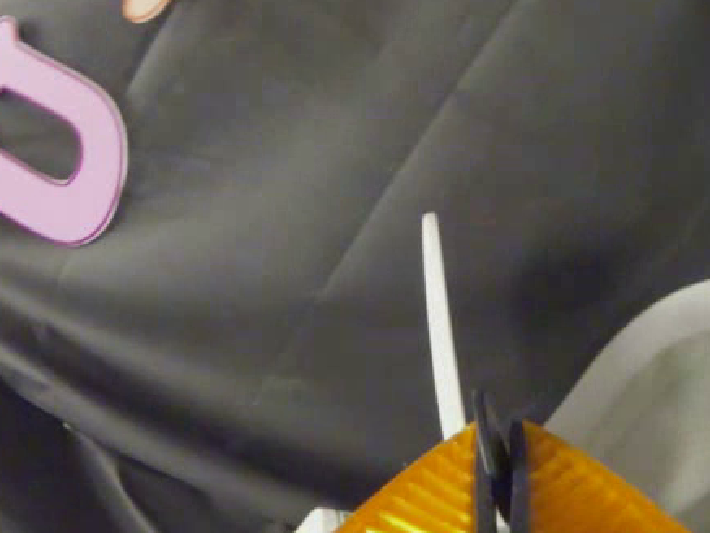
Prompt: Quick one: pixel column 174, row 119 or pixel column 445, row 517, which is farther out from the camera? Use a full sentence.
Response: Comparing pixel column 174, row 119 and pixel column 445, row 517, the more distant object is pixel column 174, row 119.

Prompt: From this vantage point, how far off is pixel column 530, row 187? A rough figure will do. Use a full sentence.
Response: The range from the camera to pixel column 530, row 187 is 19 inches.

Prompt: How far away from the viewer does pixel column 699, row 59 sit? A rough figure will do. Use a full sentence.
Response: Seen from the camera, pixel column 699, row 59 lies at a depth of 16 inches.

Prompt: Check whether the distance from the camera to pixel column 502, row 320 exceeds 10 inches. Yes or no?
Response: Yes

Prompt: Tell me how far into the scene pixel column 562, row 90 sits, measured from the camera. A rough figure will do. Use a full sentence.
Response: The estimated depth of pixel column 562, row 90 from the camera is 18 inches.

Prompt: Please determine how far apart pixel column 530, row 187 and pixel column 699, row 59 are. A rough figure will do. Use a full sentence.
Response: As the crow flies, pixel column 530, row 187 to pixel column 699, row 59 is 10 inches.

Prompt: I'd like to know the distance between pixel column 445, row 517 and pixel column 502, row 320. A rough figure will do. Use a full sentence.
Response: The actual distance between pixel column 445, row 517 and pixel column 502, row 320 is close to 18 inches.

Prompt: Could you estimate how far pixel column 527, row 233 is from the camera? A rough figure will do. Use a full sentence.
Response: The z-distance from the camera to pixel column 527, row 233 is 20 inches.

